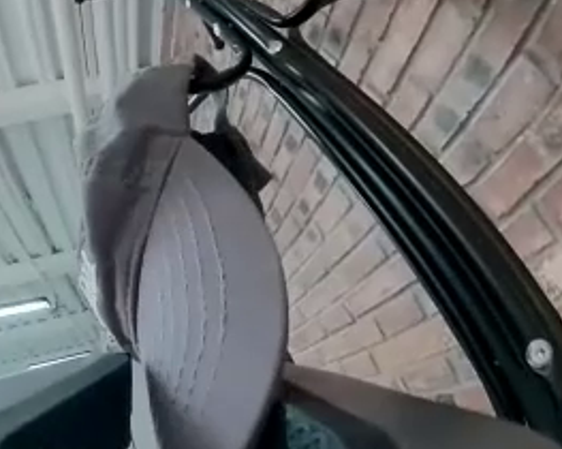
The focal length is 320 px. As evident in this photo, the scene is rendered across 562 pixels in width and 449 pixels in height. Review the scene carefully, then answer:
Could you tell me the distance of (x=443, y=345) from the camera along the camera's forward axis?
1.717 feet

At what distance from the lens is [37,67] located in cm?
128.9

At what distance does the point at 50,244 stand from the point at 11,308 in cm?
87.6

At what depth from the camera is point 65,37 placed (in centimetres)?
98.9

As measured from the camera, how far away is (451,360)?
0.514 meters

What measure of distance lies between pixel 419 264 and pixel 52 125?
7.112 ft

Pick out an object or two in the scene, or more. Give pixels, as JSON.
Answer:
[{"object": "brim", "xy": [193, 319]}]

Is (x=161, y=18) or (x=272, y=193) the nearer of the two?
(x=272, y=193)

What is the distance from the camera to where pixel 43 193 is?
6.705ft

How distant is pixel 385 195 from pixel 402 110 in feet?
1.140

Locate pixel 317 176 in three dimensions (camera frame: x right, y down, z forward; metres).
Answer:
(0.078, -0.099, 0.695)

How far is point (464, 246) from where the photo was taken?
162 millimetres

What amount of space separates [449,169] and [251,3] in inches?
13.47

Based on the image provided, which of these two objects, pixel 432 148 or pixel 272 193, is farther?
pixel 272 193

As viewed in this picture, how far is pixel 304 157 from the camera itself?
711mm

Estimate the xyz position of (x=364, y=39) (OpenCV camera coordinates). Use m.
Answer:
(0.148, -0.291, 0.493)

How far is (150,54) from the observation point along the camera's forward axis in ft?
4.297

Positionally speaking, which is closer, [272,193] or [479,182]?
[479,182]
